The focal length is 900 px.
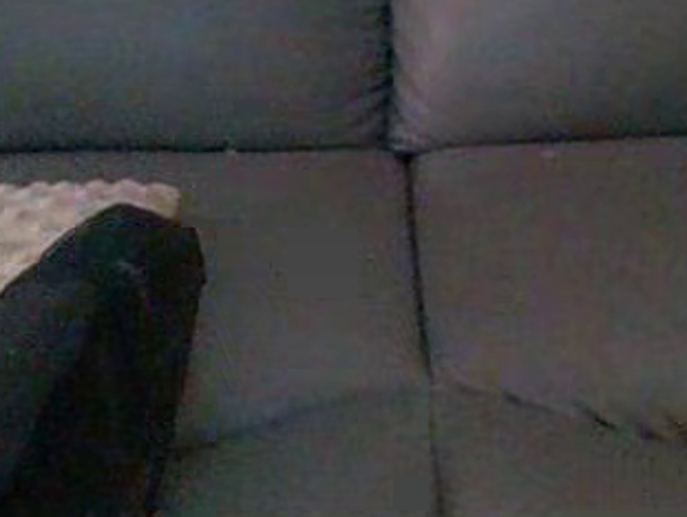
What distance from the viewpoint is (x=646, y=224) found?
520mm

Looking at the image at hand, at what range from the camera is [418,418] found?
398 millimetres

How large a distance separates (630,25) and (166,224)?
1.973 ft

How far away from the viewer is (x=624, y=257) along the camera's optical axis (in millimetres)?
490

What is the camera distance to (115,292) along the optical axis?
0.257ft

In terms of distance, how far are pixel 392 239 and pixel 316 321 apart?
0.10 meters

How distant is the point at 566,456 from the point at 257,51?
40.2 centimetres

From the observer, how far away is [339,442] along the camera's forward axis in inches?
15.26

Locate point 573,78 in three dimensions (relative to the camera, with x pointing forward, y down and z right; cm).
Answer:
(64.3, -13.4, 17.1)

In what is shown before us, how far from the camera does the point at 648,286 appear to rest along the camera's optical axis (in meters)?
0.46

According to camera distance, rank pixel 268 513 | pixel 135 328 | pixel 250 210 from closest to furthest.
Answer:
pixel 135 328, pixel 268 513, pixel 250 210

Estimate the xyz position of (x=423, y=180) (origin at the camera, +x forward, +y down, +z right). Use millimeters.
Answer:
(623, -55, 57)

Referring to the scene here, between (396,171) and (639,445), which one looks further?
(396,171)

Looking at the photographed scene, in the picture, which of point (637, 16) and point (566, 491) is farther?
point (637, 16)

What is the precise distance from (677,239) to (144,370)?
46.8cm

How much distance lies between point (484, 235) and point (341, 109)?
0.635 ft

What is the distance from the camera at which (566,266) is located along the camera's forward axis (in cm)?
49.1

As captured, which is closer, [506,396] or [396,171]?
[506,396]

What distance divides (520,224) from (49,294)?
0.48 meters

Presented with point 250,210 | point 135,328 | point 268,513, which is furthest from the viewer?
point 250,210

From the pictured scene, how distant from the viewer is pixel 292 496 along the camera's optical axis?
0.36 m

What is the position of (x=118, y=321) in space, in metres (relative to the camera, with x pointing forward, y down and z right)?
(0.077, 0.005, -0.018)

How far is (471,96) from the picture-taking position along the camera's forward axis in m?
0.66
